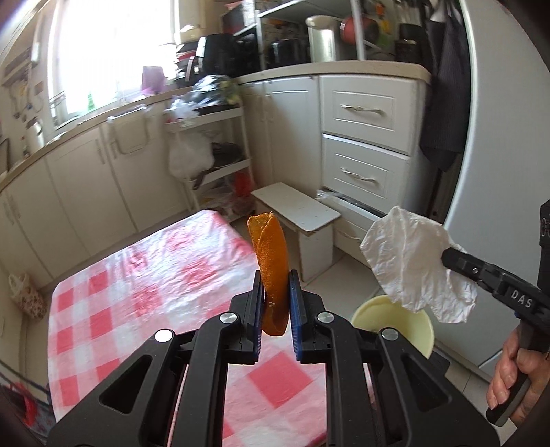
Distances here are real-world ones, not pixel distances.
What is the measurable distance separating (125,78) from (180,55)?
1.590ft

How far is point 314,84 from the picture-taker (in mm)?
620

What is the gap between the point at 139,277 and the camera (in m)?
0.343

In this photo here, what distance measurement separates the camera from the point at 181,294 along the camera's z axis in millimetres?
311

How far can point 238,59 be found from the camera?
0.959 metres

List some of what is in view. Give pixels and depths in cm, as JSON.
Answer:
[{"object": "orange peel", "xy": [270, 254], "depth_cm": 11.2}, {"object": "pale yellow bin", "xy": [413, 323], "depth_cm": 41.8}, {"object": "small white stool", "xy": [299, 213], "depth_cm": 77.2}, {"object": "shelf rack", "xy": [210, 144], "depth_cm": 91.9}]

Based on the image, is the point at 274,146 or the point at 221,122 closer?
the point at 274,146

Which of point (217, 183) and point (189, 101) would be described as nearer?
point (189, 101)

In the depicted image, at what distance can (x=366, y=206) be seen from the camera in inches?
27.45

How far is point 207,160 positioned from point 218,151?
0.155 metres

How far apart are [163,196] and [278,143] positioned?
0.700 meters

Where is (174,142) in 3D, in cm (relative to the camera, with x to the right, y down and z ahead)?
(-44.7, -36.5, 83.7)

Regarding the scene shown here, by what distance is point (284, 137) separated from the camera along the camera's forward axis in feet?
2.905

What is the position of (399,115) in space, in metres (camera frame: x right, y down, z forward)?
(0.345, -0.295, 0.446)

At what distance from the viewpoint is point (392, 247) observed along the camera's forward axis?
0.165m

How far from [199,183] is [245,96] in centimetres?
51.3

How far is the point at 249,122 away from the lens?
1024mm

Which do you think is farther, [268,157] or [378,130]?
[268,157]
